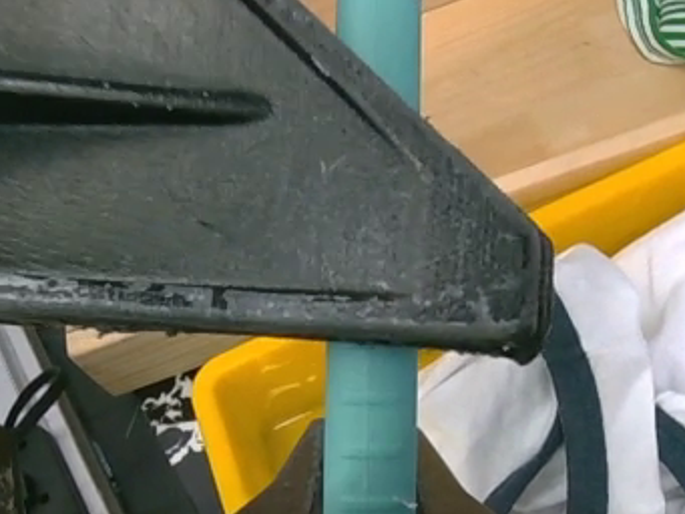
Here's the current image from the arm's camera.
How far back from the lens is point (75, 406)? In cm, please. Approximately 47.4 cm.
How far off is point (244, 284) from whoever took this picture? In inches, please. Somewhere near 3.2 in.
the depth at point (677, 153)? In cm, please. Point (677, 153) sits about 38.9 cm away.
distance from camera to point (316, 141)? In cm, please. About 8.2 cm from the camera.
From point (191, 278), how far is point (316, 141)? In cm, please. My estimate is 1.9 cm.
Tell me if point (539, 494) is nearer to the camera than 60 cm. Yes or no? Yes.
